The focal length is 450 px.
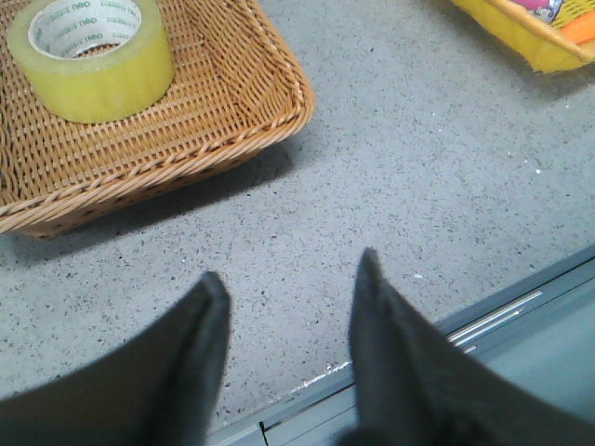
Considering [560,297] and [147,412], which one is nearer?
[147,412]

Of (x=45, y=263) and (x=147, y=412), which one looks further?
(x=45, y=263)

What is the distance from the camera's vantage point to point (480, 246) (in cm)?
32.0

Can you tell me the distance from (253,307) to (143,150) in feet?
0.488

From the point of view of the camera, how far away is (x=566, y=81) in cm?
41.0

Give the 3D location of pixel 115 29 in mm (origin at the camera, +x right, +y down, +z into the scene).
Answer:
(-155, -147, 390)

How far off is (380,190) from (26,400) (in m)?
0.301

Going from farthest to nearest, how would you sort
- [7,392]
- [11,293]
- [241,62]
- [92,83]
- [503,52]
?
[503,52], [241,62], [92,83], [11,293], [7,392]

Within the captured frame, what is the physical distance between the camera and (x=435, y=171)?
1.166ft

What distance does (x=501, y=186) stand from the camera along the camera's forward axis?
1.143 feet

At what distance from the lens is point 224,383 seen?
0.882 ft

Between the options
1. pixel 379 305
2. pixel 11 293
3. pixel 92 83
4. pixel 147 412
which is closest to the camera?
pixel 147 412

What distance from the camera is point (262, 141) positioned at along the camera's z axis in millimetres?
285

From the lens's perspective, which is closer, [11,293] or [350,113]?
[11,293]

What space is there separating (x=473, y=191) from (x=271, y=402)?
0.685 feet

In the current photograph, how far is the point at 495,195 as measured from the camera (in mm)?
344

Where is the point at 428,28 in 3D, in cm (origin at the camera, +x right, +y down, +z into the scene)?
(12.7, -17.1, 45.0)

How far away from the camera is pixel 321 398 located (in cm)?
27.4

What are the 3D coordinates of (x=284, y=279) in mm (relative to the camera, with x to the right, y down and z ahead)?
(-10, 51, 305)

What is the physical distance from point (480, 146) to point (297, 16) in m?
0.223

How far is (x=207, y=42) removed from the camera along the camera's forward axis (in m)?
0.408

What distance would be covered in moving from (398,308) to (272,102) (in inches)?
10.22

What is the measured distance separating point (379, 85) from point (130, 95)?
210 millimetres
